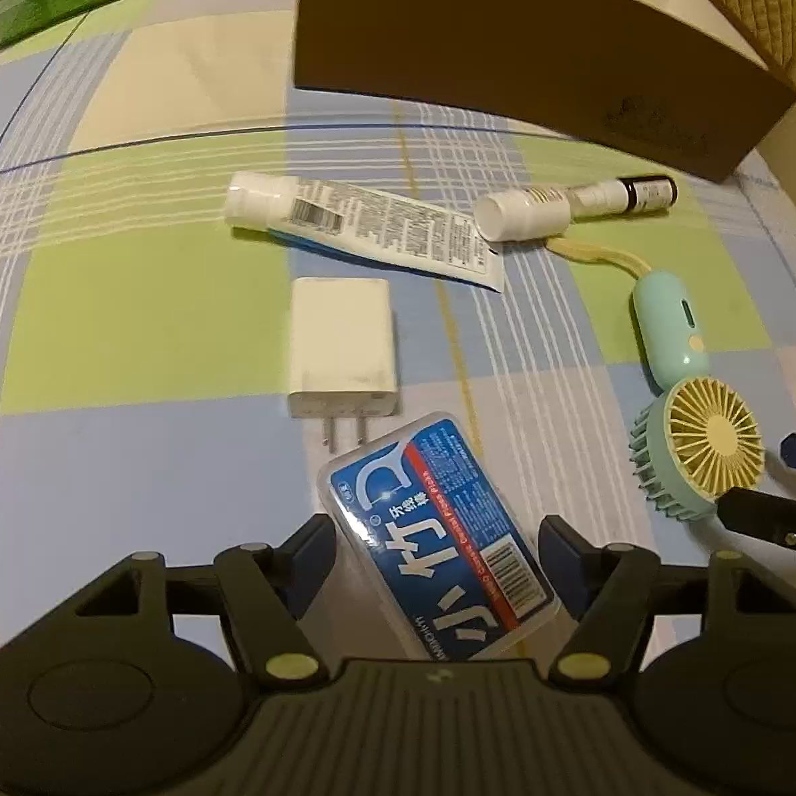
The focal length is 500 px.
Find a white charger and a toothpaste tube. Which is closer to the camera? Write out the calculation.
White charger: at (342, 346), depth: about 18.5 cm
Toothpaste tube: at (372, 230), depth: about 22.8 cm
Depths: 18.5 < 22.8
Closer: white charger
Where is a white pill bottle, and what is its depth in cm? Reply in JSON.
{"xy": [522, 213], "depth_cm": 23.0}
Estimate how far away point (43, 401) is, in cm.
17.1
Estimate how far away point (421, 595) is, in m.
0.150
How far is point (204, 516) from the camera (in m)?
0.174
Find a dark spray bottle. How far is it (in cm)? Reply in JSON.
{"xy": [626, 194], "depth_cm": 27.2}
